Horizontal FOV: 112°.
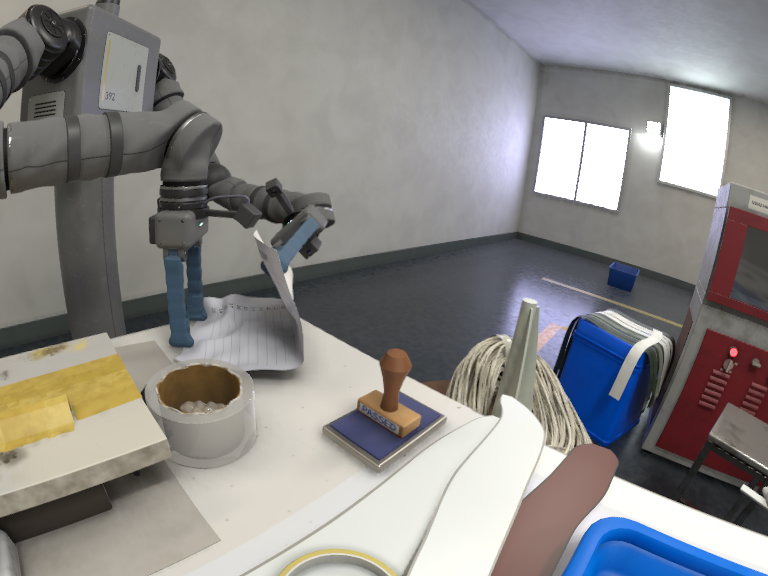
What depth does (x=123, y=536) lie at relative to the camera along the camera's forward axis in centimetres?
20.0

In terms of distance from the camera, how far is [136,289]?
6.733 feet

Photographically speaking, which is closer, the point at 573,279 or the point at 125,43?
the point at 125,43

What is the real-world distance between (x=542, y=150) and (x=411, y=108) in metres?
3.25

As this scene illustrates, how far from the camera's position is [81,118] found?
0.970ft

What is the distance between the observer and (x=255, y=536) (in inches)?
9.26

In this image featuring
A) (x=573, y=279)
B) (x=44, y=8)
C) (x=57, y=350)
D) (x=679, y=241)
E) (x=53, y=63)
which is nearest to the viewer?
(x=57, y=350)

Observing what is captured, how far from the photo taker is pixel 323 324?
2.37m

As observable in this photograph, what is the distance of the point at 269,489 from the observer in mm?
282

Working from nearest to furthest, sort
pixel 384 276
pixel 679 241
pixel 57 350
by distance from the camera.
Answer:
pixel 57 350, pixel 384 276, pixel 679 241

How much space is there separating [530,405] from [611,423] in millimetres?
883

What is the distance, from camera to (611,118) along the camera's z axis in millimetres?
4847

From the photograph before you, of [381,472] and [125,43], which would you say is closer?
[381,472]

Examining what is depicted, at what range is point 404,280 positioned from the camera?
3388mm

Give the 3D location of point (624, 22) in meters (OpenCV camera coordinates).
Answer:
(2.558, -2.824, 2.952)

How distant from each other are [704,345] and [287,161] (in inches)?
105.28

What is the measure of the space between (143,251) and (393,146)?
7.591ft

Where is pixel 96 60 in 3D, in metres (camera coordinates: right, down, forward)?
(-0.540, -0.428, 0.511)

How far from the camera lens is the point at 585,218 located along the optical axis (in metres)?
5.47

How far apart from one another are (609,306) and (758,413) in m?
2.48

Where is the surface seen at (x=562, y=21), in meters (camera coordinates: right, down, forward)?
(2.050, -3.060, 3.463)

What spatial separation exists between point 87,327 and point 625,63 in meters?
6.20

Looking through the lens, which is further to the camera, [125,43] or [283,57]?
[283,57]
